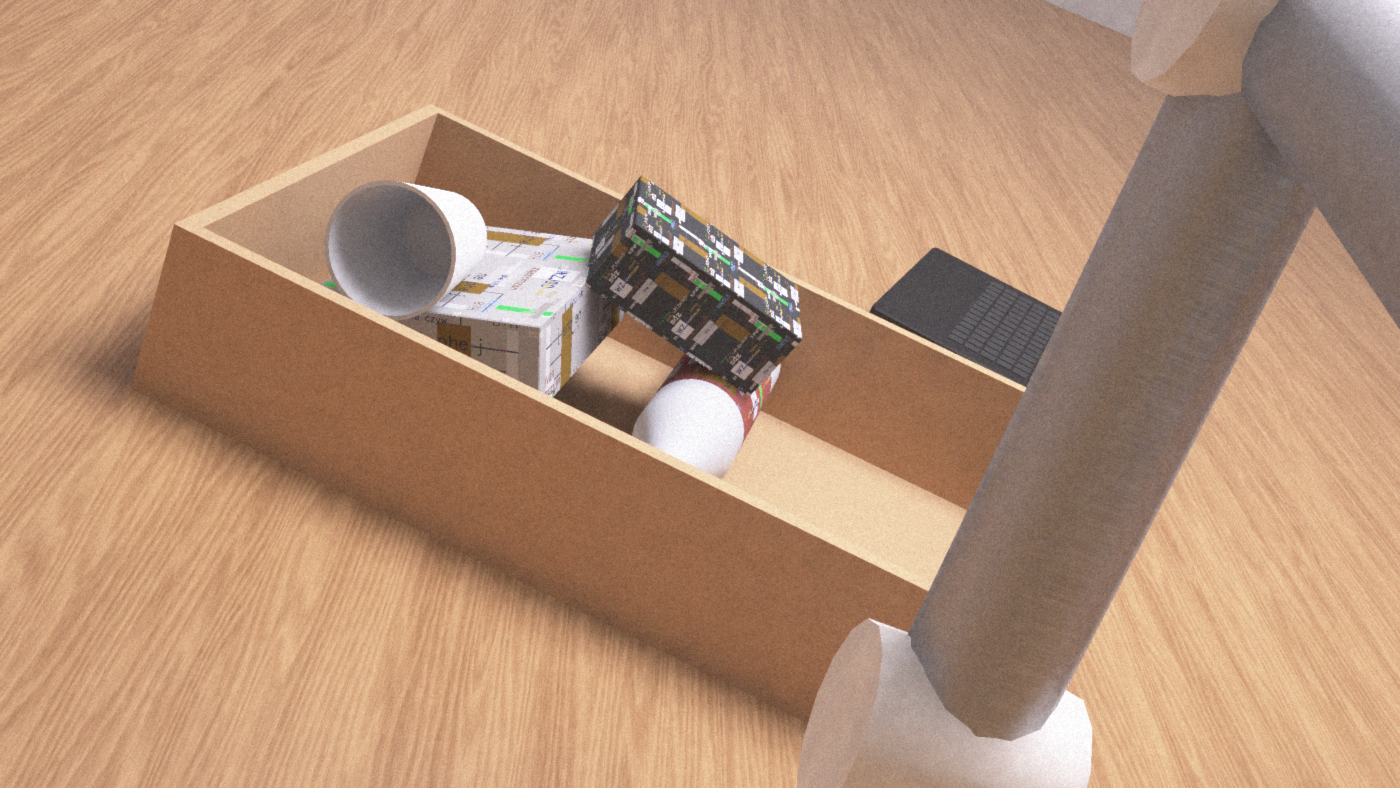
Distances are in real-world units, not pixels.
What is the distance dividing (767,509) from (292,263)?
0.428 metres

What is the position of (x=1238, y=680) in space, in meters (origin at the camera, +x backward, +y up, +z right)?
(-1.230, -0.229, 0.431)

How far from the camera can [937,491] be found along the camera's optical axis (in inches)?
51.15

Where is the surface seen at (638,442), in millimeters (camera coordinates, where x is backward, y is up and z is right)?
(-921, -29, -37)

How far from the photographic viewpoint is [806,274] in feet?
5.441

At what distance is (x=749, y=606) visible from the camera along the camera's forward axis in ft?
3.061

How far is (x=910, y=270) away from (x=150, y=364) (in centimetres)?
100.1

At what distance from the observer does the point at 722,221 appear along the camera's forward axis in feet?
5.581

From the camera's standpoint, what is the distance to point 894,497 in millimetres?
1266

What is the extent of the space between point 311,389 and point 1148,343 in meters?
0.538

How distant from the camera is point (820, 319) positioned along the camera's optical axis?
49.95 inches

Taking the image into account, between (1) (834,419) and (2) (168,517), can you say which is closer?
(2) (168,517)

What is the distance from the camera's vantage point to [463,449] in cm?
94.0

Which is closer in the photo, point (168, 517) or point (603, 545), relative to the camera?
point (168, 517)

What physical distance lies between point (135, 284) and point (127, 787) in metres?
0.487

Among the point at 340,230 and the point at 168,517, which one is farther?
the point at 340,230

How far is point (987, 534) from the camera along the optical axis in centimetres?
65.2

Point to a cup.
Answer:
[402, 246]
